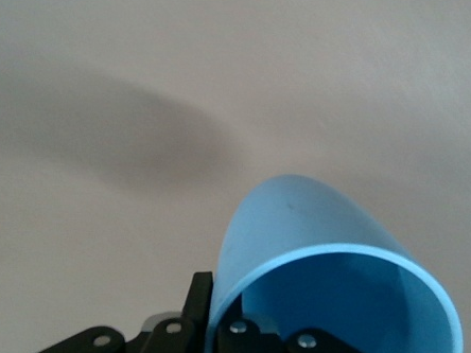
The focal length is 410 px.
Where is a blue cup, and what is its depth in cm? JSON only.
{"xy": [373, 294], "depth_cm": 17.0}
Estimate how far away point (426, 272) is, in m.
0.113
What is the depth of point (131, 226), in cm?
32.7
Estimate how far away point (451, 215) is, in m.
0.337
